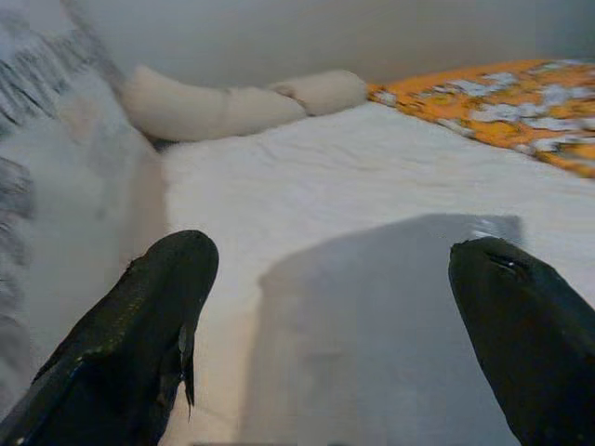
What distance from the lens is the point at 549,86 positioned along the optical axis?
1.101 meters

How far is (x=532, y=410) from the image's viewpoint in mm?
69

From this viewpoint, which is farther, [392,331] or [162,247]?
[392,331]

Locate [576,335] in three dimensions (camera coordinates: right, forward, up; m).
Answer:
(0.045, 0.062, -0.018)

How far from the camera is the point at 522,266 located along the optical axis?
0.078 meters

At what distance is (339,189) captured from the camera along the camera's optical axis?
722 mm

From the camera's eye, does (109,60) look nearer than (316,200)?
No

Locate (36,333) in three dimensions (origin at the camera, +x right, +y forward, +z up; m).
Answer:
(-0.177, 0.252, -0.071)

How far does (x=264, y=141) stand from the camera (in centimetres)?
95.9

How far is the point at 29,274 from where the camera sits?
268 millimetres

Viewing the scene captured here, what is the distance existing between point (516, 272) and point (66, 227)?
38.2 cm

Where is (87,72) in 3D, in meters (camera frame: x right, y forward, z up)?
(-0.405, 0.712, 0.293)

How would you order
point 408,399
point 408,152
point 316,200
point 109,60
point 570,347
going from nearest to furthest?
point 570,347 < point 408,399 < point 316,200 < point 408,152 < point 109,60

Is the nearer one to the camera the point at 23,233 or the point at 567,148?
the point at 23,233

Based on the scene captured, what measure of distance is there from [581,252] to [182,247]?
1.894 ft

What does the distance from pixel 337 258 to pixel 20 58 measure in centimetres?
42.9

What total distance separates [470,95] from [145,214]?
972 mm

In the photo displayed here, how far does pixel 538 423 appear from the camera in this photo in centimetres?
6.8

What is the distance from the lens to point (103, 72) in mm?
834

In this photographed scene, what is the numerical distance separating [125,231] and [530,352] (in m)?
0.534

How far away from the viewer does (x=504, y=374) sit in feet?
0.252

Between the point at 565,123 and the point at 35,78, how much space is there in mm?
1012

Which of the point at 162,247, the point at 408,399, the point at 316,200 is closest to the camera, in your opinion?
the point at 162,247
